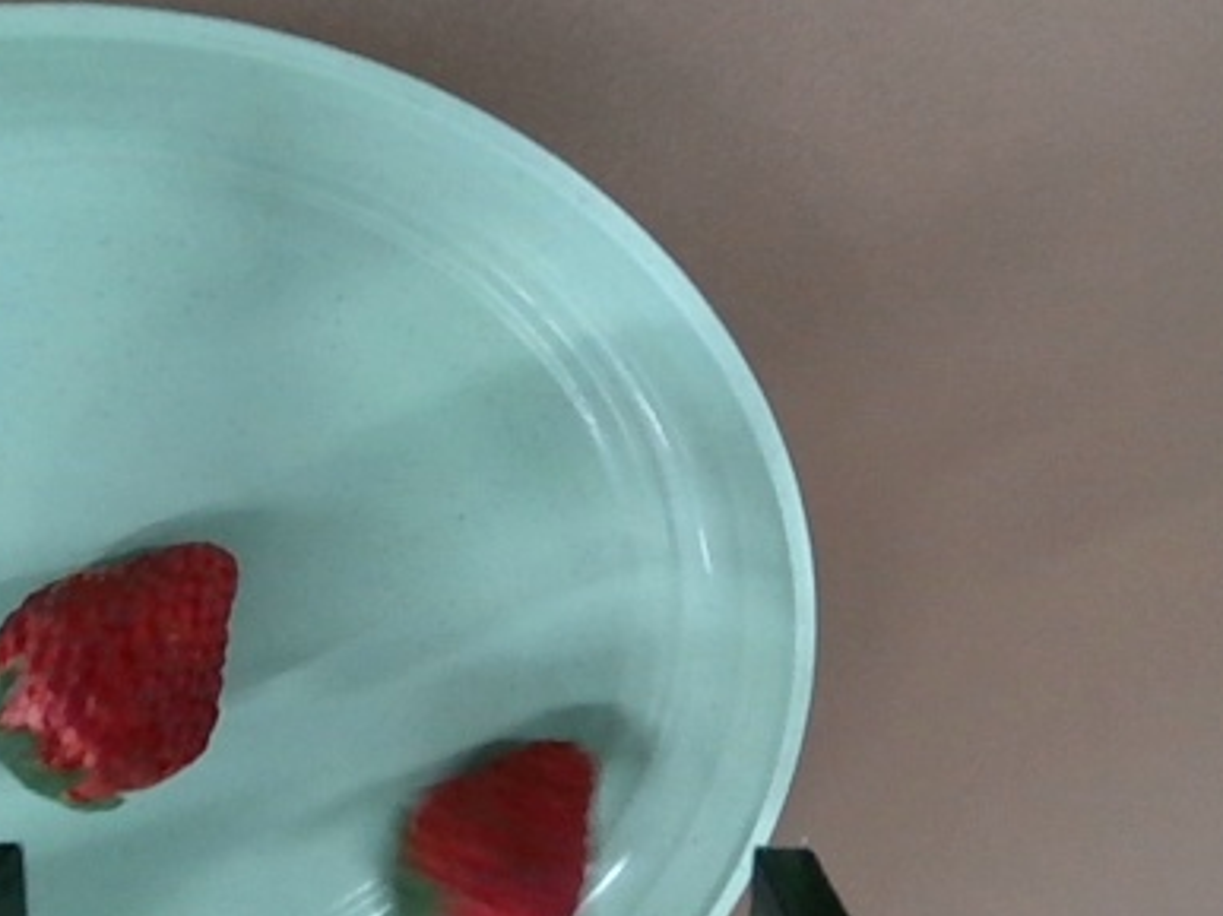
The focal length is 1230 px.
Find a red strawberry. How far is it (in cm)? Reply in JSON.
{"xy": [96, 679], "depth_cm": 15.9}
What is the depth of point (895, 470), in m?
0.20
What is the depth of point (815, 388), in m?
0.20
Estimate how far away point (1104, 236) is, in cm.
19.6
